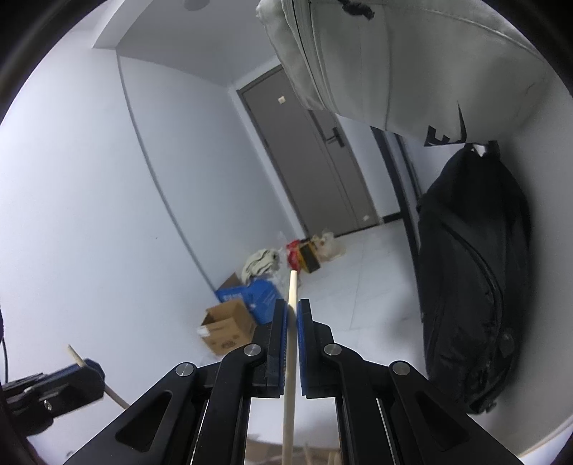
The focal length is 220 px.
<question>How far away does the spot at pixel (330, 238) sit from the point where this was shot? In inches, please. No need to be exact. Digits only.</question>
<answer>77</answer>
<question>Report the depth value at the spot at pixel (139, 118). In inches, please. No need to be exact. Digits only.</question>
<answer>39</answer>
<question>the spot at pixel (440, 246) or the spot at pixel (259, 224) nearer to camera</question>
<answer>spot at pixel (440, 246)</answer>
